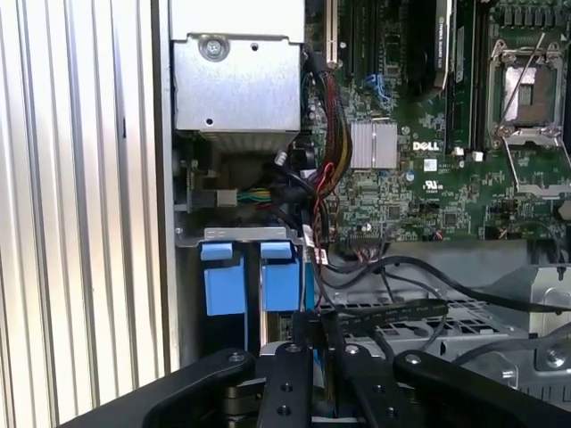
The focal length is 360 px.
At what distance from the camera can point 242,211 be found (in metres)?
0.269

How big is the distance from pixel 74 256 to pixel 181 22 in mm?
249

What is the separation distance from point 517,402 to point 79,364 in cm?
36.5

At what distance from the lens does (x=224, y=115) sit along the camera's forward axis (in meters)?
0.175

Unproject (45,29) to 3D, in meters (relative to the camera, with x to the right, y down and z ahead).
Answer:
(-0.210, -0.166, 0.307)

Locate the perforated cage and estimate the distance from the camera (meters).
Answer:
(500, 325), 0.294 meters

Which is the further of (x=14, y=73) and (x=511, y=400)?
(x=14, y=73)

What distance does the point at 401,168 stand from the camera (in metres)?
0.335

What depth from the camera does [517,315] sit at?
0.288 meters

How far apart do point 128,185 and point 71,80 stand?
0.105m

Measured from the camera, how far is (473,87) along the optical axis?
0.315 meters

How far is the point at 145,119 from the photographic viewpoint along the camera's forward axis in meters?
0.326

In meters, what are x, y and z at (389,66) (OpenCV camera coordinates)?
(0.097, -0.142, 0.327)

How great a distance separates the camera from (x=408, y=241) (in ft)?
1.143

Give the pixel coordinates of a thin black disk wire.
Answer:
[393,308]

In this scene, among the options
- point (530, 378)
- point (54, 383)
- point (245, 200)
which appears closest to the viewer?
point (245, 200)

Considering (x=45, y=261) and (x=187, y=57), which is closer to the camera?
(x=187, y=57)

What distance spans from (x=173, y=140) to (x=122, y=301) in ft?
0.720

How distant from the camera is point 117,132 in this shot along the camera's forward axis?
0.323m
